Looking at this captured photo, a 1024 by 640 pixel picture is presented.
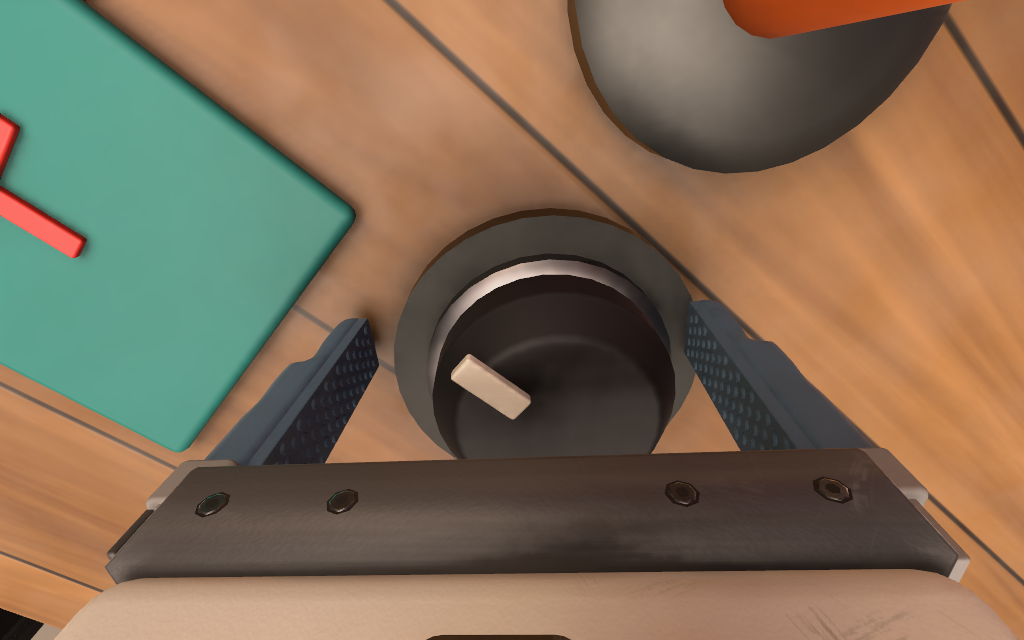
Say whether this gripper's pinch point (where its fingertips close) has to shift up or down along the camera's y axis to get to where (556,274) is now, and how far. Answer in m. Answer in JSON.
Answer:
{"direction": "up", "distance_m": 0.019}

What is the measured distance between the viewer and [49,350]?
16.5 cm

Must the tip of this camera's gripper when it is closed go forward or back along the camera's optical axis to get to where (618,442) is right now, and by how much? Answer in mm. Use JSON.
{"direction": "back", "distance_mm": 26}

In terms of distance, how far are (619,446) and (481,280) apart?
0.213ft

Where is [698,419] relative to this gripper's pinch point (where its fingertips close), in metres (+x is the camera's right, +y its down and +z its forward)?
(0.074, 0.037, 0.033)

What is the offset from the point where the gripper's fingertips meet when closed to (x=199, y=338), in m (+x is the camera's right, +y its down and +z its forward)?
(-0.115, 0.001, 0.001)

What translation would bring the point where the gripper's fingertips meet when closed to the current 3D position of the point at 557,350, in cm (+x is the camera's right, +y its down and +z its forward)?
(0.7, 0.3, -4.0)

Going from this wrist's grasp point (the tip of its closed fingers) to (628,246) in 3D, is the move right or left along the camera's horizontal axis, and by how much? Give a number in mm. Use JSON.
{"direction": "right", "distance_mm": 32}

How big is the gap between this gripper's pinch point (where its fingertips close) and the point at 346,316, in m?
0.067

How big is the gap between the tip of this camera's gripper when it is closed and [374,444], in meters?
0.086

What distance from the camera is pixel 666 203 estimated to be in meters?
0.156

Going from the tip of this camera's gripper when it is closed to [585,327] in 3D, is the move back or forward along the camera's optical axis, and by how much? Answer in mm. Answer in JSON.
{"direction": "back", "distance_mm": 40}

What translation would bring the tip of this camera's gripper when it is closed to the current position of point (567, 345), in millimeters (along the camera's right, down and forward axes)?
(10, 2, -41)

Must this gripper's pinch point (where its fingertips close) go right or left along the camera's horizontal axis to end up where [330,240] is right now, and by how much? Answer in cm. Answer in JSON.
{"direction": "left", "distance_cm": 6.4}

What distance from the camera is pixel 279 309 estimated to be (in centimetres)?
16.1

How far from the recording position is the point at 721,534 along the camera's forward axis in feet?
0.199

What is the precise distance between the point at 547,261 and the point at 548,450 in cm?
5.7

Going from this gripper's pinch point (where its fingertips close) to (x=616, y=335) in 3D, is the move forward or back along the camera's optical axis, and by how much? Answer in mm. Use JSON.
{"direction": "back", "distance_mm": 38}

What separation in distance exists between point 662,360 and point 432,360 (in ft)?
0.239

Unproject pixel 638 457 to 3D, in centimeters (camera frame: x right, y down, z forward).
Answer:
(2.0, 2.2, 7.4)
